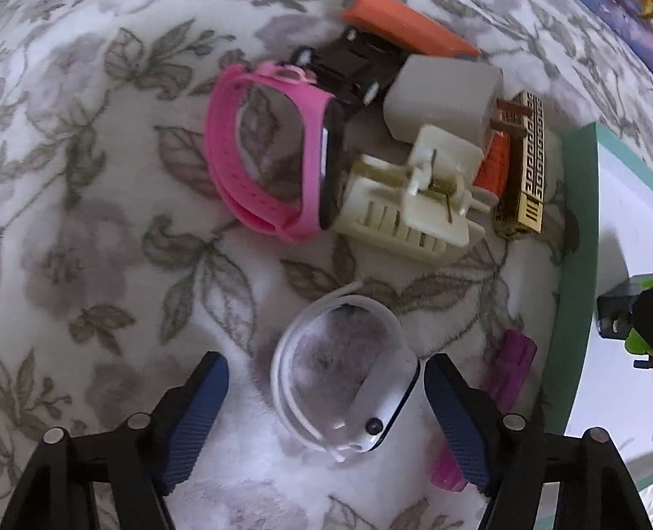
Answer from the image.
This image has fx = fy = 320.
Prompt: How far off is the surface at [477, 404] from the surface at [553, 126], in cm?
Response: 18.0 cm

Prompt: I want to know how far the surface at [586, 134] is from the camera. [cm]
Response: 12.8 cm

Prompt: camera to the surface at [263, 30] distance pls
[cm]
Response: 13.6 cm

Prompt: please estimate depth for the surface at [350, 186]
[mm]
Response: 102 mm

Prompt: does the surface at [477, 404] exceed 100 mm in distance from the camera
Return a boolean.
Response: False

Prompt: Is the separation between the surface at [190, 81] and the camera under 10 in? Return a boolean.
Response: True

